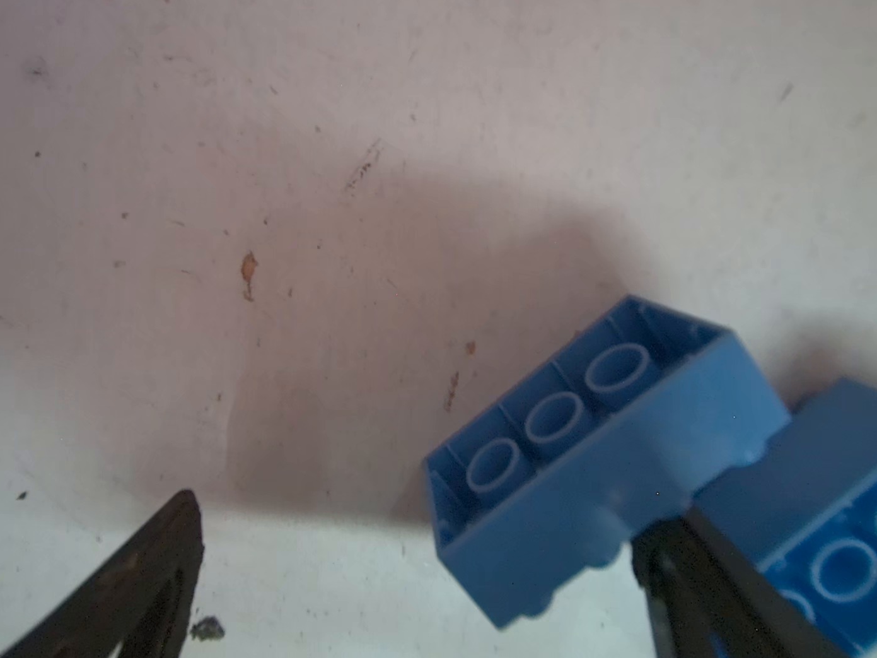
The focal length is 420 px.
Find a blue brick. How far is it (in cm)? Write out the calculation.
Pixel: (649, 405)
Endpoints: (439, 557), (741, 343)
Size in the image = sqrt((741 - 439)**2 + (557 - 343)**2) = 370 px
Physical size ~ 6.5 cm
Depth = focal length * physical size / size in the image = 420 * 6.5 / 370 = 7.4 cm
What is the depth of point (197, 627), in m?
0.114
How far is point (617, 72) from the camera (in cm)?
9.2
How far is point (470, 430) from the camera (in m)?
0.102
